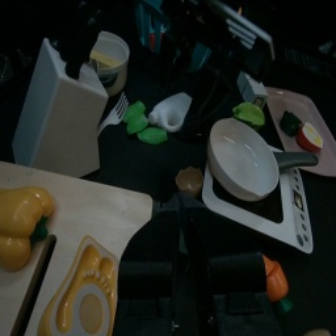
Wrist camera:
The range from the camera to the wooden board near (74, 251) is 16.6 cm.
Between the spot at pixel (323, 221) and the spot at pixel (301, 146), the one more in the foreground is the spot at pixel (323, 221).
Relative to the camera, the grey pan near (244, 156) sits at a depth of 33.4 cm.
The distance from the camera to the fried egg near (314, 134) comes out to 42.9 cm.
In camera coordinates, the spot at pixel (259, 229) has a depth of 29.2 cm.
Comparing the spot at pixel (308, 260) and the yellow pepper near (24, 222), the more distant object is the spot at pixel (308, 260).
